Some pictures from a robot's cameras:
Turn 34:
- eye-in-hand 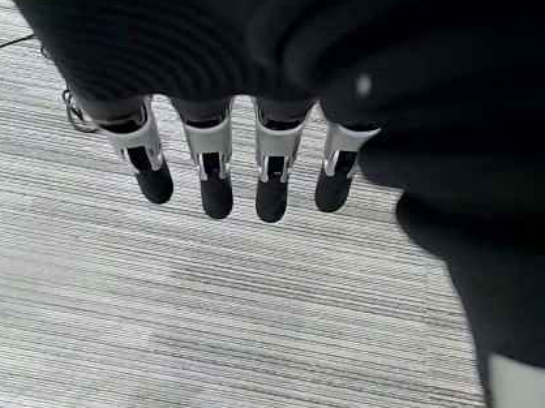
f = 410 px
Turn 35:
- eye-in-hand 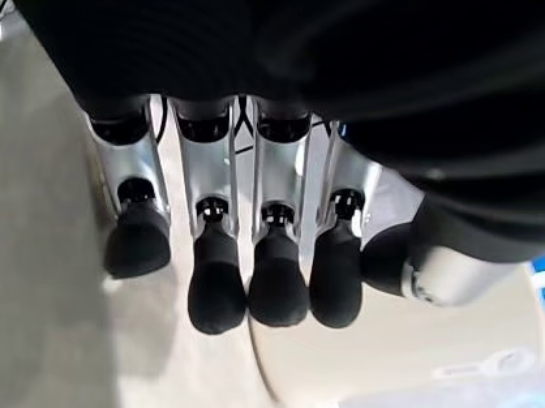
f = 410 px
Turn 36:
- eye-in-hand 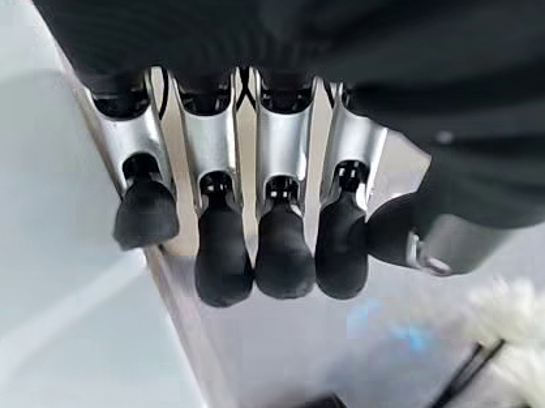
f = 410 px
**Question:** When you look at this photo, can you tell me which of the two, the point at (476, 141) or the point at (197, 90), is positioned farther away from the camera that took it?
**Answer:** point at (197, 90)

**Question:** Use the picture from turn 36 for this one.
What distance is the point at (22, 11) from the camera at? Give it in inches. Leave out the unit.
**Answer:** 5.3

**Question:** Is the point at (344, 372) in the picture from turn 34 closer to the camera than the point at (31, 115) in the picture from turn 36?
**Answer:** No.

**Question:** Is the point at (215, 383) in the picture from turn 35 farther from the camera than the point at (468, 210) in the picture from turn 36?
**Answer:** Yes.

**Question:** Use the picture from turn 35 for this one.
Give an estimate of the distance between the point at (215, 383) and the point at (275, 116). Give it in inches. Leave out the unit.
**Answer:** 3.5

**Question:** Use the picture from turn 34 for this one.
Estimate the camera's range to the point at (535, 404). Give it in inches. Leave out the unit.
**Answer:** 4.3

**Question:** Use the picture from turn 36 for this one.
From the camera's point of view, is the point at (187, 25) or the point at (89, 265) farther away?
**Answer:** point at (89, 265)

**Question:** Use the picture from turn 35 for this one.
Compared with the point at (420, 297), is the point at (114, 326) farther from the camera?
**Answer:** No.

